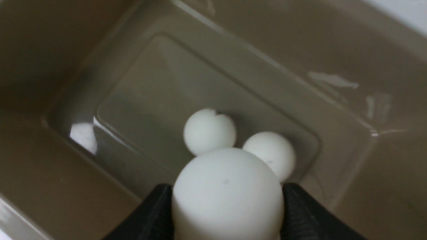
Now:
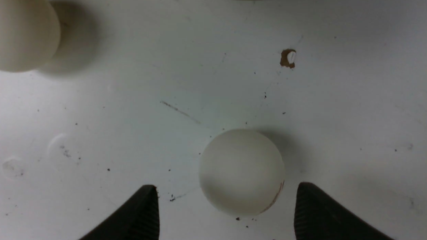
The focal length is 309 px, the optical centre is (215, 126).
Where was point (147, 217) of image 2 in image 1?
on the gripper
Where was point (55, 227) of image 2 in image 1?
out of view
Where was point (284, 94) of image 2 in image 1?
out of view
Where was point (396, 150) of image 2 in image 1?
out of view
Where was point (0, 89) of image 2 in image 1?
out of view
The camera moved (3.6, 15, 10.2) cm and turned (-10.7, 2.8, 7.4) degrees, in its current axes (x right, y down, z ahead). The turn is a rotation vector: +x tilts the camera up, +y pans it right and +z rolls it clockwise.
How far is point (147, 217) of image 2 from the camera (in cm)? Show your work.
In image 1: it moves with the camera, so can't triangulate
Depth by eye ≈ 10.1 cm
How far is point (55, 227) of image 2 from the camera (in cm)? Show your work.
In image 1: out of view, so can't triangulate
Depth by eye ≈ 16.6 cm
